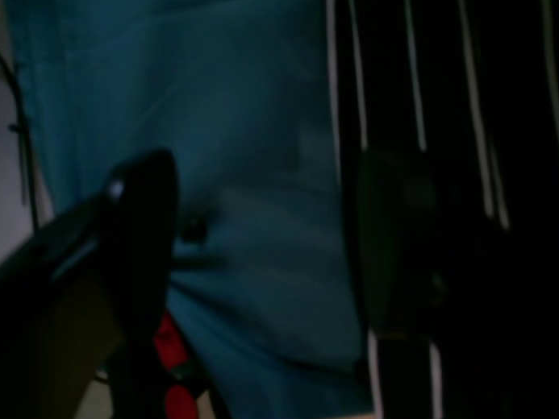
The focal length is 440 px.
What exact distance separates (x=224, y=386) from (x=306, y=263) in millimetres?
69

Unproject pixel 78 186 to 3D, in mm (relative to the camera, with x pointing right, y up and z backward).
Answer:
(-105, 12, -230)

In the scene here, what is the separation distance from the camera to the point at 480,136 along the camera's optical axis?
0.533 ft

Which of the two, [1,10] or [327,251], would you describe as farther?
[1,10]

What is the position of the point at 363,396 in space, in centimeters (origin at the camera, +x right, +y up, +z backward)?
(3.8, -8.5, -19.7)

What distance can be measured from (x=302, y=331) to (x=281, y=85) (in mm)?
116

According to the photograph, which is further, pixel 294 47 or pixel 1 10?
pixel 1 10

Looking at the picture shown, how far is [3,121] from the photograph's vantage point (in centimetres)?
24.8

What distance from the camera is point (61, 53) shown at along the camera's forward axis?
0.755 ft

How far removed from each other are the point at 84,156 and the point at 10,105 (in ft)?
0.193

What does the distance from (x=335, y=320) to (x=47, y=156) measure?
0.170m

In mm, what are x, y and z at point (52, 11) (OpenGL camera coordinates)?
(-118, 103, -231)

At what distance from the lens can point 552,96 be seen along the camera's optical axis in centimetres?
16.9

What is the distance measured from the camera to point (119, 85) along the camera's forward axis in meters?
0.224

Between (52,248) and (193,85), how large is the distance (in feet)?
0.502

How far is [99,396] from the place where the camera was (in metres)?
0.245

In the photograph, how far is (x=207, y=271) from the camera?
21.9 centimetres

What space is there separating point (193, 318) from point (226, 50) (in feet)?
0.431

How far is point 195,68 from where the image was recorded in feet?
0.703

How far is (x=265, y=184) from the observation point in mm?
209
